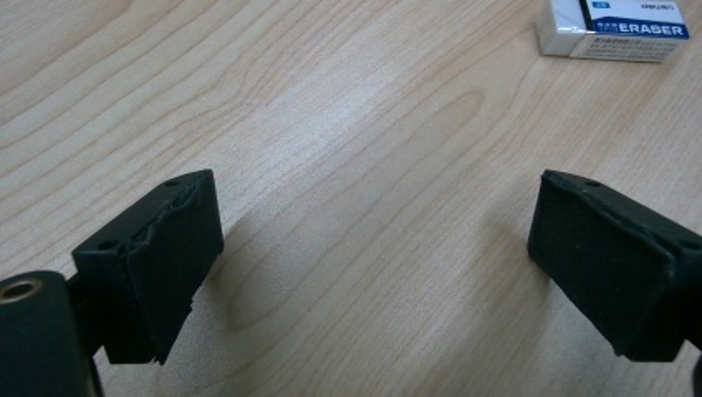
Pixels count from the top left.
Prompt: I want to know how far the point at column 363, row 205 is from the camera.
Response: 4.0 in

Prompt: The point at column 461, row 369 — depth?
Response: 3.4 in

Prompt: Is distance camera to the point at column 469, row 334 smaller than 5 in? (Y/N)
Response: Y

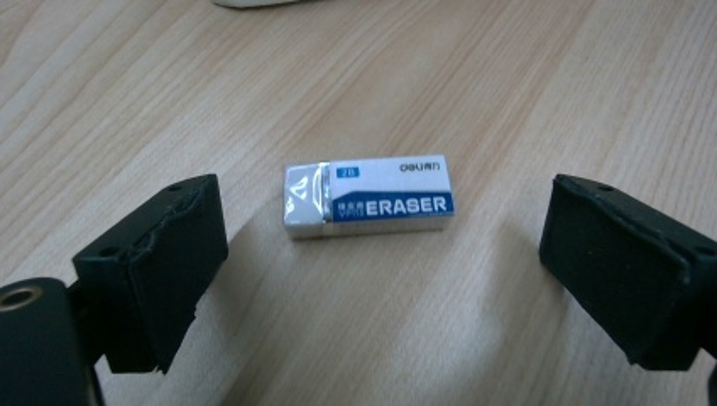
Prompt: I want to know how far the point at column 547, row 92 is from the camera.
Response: 4.8 in

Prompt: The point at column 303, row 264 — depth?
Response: 3.8 in

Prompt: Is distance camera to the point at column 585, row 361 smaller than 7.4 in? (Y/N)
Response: Y

